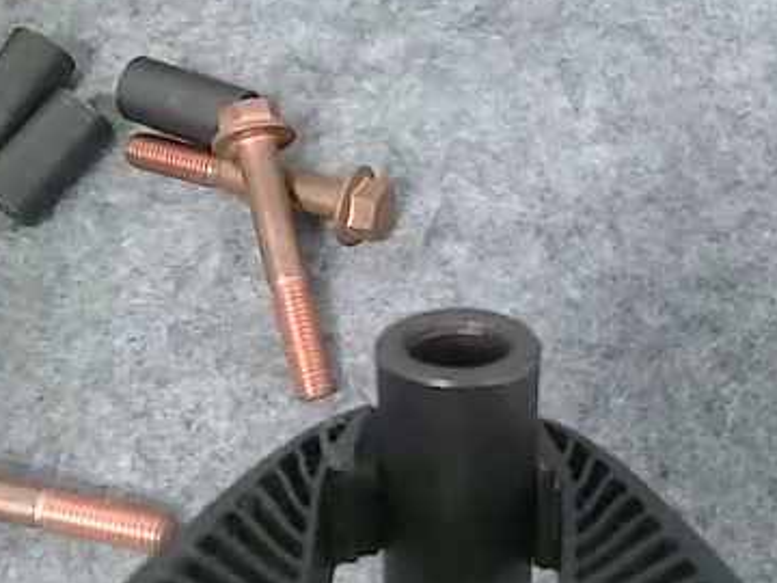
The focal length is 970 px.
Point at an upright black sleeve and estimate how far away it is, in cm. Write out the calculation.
Pixel: (456, 376)
Edges: (374, 471), (535, 477)
Size in pixels = √((535 − 374)² + (477 − 471)²) = 161 px
Real size ≈ 2.1 cm
Depth = focal length × real size ÷ size in pixels = 970 × 2.1 ÷ 161 = 12.7 cm
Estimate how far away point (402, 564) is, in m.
0.126
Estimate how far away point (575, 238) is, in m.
0.250
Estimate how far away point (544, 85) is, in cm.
26.9
